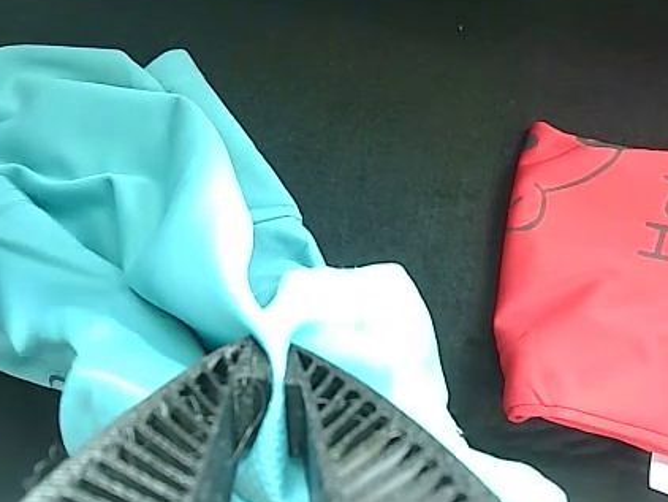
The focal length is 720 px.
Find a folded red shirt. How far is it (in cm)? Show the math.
Location: (660, 311)
Edge pixels: (649, 474), (660, 152)
Size in the image = sqrt((660 - 649)^2 + (474 - 152)^2) = 322 px
Real size ≈ 14.2 cm
Depth = focal length * real size / size in the image = 720 * 14.2 / 322 = 31.8 cm
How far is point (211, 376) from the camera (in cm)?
12.5
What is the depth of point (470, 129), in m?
0.346
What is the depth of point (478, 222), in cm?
33.6
